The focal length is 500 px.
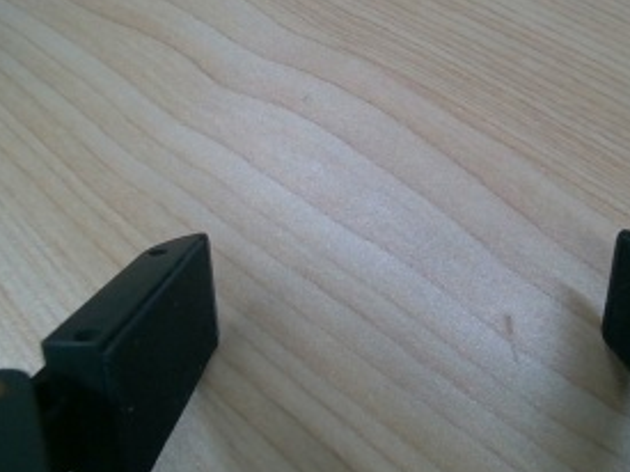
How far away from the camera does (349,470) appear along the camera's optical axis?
9.1 cm

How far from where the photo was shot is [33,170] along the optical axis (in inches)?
5.05

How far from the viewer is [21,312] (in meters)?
0.111

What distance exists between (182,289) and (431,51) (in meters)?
0.100

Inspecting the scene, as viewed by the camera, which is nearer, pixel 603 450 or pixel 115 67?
pixel 603 450

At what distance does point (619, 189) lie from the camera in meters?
0.112

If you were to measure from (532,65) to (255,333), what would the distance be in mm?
103

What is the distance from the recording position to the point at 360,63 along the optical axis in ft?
0.450

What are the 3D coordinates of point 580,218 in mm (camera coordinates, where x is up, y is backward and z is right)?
(4, -110, 62)

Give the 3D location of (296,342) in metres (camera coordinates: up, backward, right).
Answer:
(-0.022, -0.103, -0.003)

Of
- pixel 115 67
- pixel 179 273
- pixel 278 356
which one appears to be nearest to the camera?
pixel 179 273

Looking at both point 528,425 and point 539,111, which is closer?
point 528,425

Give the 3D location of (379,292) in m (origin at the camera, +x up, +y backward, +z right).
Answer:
(-0.012, -0.106, 0.014)

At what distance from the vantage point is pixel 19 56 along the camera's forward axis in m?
0.148

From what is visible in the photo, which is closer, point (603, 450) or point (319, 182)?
point (603, 450)

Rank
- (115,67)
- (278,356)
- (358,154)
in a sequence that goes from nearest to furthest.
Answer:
(278,356) < (358,154) < (115,67)

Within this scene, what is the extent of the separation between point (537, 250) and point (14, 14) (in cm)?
16.3

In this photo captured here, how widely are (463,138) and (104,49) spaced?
0.342ft

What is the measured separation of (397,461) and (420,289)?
0.112ft

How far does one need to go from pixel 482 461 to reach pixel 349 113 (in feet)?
0.283

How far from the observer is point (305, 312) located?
4.16 inches

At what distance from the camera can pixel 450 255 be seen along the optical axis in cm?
10.8

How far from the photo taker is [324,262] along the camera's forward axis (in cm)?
11.1
